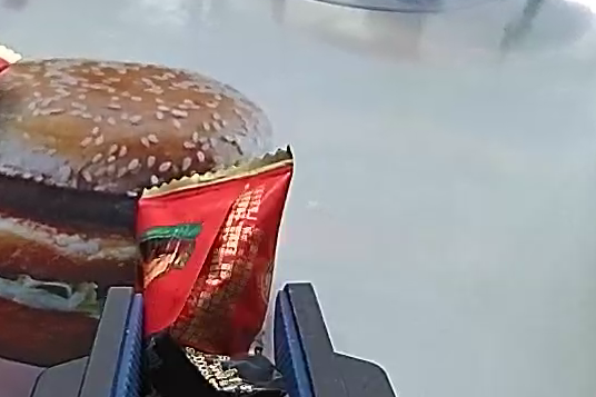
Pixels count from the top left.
Query: What sign is the red packet at (207, 232)'s horizontal offset from centre if rightward counts as positive, negative or positive?
[A] negative
[B] positive
Result: [A]
Query: After a horizontal flip (left swapped with right), which half of the image would the red packet at (207, 232) be in, right or left?
[A] left
[B] right
Result: [B]
